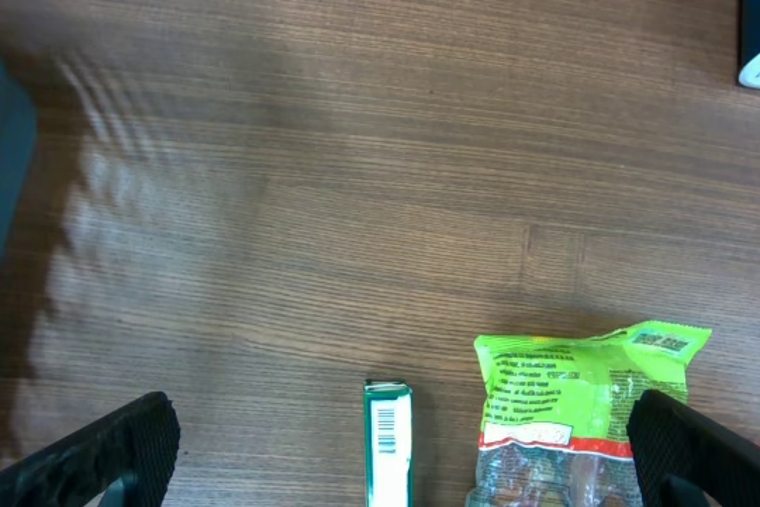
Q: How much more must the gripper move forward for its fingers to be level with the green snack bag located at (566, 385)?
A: 11.5 centimetres
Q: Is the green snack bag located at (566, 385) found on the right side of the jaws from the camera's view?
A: yes
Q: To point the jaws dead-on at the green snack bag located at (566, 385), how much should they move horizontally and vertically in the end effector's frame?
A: right 8.5 centimetres; down 9.6 centimetres
